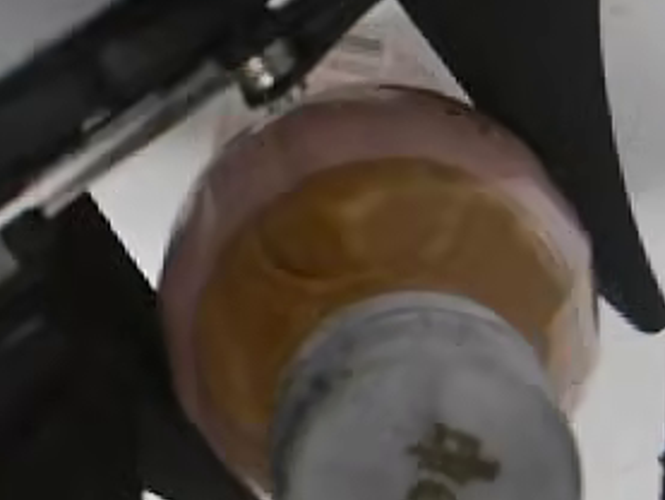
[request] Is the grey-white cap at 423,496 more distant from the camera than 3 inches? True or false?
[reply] true
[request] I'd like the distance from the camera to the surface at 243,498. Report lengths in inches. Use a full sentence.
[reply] Seen from the camera, the surface at 243,498 lies at a depth of 6.8 inches.
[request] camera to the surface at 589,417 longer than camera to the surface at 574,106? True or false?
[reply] true
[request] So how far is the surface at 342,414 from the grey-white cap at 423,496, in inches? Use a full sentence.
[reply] In the real scene, the surface at 342,414 and the grey-white cap at 423,496 are separated by 0.4 inches, point to point.
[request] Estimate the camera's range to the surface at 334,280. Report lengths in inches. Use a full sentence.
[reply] From the lens, the surface at 334,280 is about 5.4 inches away.
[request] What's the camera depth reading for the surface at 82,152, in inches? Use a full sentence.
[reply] The distance from the camera to the surface at 82,152 comes out to 6.5 inches.
